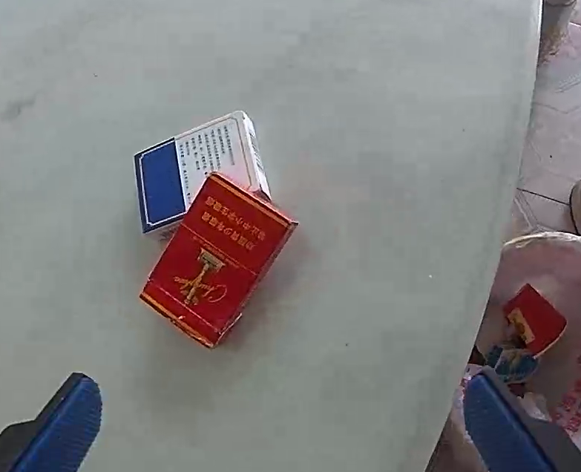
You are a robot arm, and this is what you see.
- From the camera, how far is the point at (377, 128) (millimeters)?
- 281 mm
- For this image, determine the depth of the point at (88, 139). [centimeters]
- 34.8 cm
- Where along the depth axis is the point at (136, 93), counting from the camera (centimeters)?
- 34.5 cm
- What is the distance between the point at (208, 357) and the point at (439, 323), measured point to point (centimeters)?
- 14.1 cm
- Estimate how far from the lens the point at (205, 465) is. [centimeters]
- 25.8 cm
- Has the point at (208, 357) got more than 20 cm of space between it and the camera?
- yes
